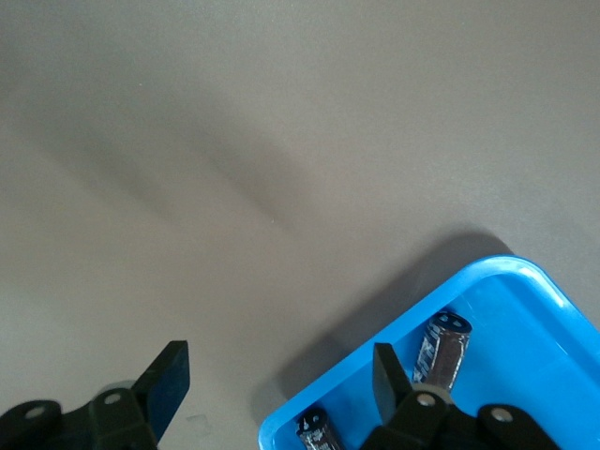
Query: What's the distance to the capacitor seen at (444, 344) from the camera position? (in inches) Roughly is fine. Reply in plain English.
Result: Roughly 10 in from the viewpoint.
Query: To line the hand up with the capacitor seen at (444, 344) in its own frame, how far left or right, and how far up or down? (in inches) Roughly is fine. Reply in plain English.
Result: It's 4 in right and 1 in down in the gripper's frame.
